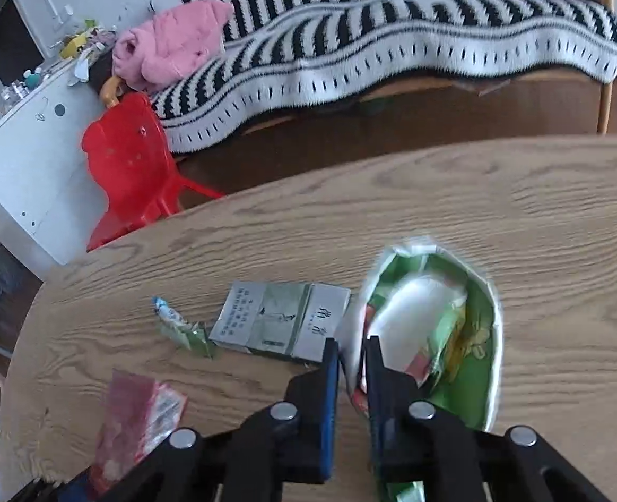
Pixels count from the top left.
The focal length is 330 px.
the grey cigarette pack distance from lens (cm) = 22.6
